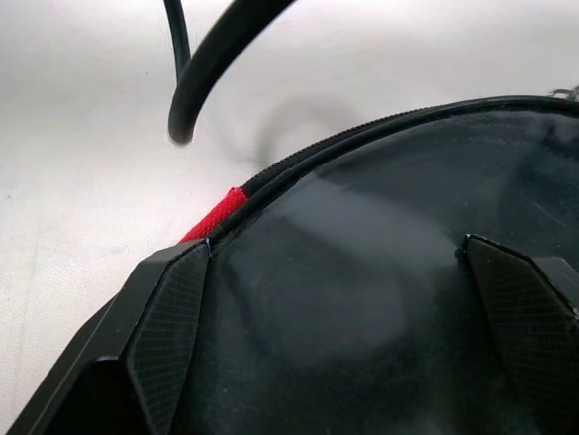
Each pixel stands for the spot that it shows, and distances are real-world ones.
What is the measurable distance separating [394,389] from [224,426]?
3.8 centimetres

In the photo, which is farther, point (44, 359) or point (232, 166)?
point (232, 166)

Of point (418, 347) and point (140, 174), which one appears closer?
point (418, 347)

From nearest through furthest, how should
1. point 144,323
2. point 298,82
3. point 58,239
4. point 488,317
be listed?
point 144,323 → point 488,317 → point 58,239 → point 298,82

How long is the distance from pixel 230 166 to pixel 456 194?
72mm

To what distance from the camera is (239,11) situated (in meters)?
0.07

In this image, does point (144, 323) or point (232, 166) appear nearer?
point (144, 323)

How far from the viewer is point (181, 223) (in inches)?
4.68

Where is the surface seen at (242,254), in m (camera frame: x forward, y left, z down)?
(0.101, 0.012, 0.009)

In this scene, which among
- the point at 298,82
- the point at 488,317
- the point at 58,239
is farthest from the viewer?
the point at 298,82

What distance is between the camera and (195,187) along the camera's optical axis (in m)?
0.13

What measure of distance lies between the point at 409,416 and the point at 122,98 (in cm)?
14.3

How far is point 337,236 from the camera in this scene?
103 mm

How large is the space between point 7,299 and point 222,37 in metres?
0.09

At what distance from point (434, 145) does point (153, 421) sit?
4.04 inches

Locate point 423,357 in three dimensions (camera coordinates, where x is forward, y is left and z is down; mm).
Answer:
(90, -31, 33)

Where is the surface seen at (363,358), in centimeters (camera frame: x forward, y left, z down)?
(8.9, -1.7, 3.2)

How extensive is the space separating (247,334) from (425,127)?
82 mm

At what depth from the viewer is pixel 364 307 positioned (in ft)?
0.31

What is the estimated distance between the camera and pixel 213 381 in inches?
3.39

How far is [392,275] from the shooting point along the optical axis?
9.9 centimetres

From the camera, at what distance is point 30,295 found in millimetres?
105

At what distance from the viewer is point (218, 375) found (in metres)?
0.09
